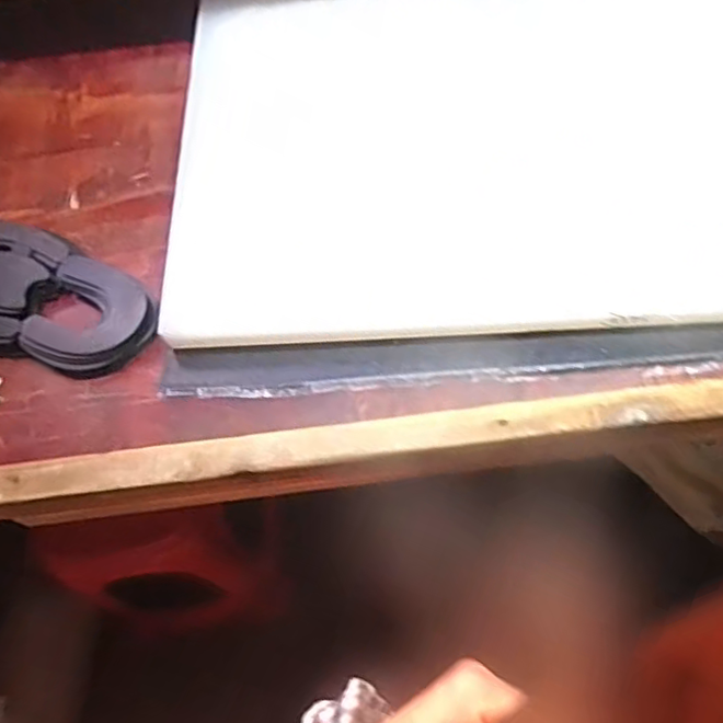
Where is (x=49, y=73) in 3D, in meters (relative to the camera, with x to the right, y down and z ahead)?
(-0.329, -0.302, 0.852)

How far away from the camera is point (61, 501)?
569 mm

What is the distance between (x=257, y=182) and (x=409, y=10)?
0.858ft

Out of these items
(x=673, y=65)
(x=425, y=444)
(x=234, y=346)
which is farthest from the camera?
(x=673, y=65)

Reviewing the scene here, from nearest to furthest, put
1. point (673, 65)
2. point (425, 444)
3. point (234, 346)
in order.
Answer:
point (425, 444) → point (234, 346) → point (673, 65)

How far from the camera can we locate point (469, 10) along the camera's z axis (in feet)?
2.571

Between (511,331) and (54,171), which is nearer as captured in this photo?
(511,331)

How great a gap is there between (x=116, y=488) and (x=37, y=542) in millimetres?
613

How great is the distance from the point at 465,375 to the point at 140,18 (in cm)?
66.2

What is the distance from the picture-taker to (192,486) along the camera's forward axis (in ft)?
1.804

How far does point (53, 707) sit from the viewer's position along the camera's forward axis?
121.1 centimetres

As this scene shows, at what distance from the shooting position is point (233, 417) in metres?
0.588

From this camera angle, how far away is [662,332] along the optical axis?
0.557 metres

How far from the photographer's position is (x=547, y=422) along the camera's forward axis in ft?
1.691

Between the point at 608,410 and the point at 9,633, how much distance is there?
1.138 metres

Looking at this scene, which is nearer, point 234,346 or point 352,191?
point 234,346

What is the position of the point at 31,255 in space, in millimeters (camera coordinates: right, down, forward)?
(-295, -87, 688)

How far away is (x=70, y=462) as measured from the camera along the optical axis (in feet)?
1.852

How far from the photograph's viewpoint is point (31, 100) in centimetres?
82.8

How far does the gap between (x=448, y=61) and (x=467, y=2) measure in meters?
0.059

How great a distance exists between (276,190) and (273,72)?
0.396ft

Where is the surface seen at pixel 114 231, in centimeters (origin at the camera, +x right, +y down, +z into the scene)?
(-23.1, -11.7, 71.9)
